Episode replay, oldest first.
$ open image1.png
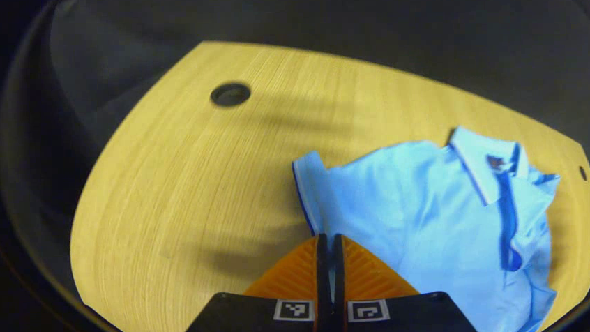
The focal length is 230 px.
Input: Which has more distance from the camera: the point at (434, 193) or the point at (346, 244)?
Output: the point at (434, 193)
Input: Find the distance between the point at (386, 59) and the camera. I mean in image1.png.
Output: 290 millimeters
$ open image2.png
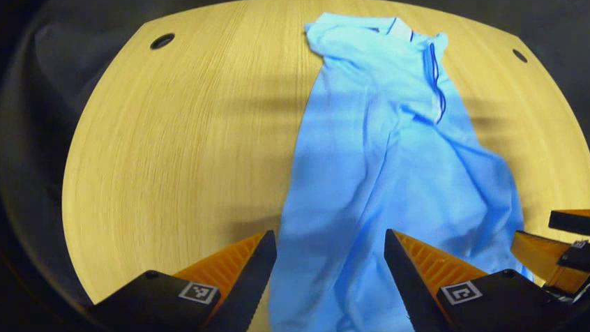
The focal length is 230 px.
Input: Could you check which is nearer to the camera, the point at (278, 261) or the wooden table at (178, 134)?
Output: the point at (278, 261)
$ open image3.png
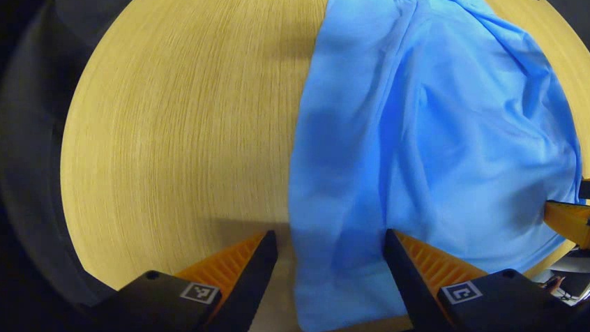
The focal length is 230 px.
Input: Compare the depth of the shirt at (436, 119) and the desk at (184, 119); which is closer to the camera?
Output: the shirt
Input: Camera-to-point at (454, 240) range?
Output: 131 millimeters
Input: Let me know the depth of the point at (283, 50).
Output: 169 millimeters
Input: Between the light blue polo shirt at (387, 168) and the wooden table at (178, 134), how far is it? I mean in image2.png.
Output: 248 millimeters
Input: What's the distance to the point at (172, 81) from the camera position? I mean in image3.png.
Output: 182 millimeters
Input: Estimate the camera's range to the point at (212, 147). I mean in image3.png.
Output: 168 millimeters
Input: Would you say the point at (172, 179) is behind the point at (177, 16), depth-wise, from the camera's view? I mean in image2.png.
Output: no
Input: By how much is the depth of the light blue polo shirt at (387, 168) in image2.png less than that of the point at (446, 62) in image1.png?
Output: 39 millimeters
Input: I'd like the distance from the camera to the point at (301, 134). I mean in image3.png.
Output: 159 millimeters
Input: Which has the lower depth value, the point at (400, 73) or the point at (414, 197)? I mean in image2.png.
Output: the point at (414, 197)
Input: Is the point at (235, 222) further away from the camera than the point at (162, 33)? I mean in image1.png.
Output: no
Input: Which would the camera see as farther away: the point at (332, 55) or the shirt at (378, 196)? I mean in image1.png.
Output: the point at (332, 55)
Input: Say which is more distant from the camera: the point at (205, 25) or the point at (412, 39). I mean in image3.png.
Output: the point at (205, 25)
